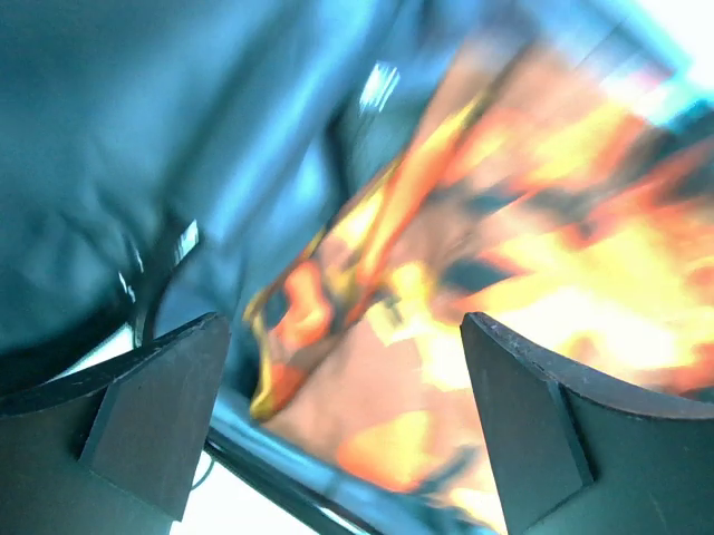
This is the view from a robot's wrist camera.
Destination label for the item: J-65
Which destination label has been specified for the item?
J-65
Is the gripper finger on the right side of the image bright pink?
No, the gripper finger on the right side is dark grey.
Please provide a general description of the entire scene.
Two dark gripper fingers extend into the view from the lower left and lower right. Beyond them are dark bluish fabric and a piece of brightly patterned fabric in orange, yellow and red tones. The background is very bright, and parts of the image are blurred.
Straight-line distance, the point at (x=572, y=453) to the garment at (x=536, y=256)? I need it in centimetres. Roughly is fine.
They're about 18 cm apart.
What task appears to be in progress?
Handling fabric items, possibly clothing.
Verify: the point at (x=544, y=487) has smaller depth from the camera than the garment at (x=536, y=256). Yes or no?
yes
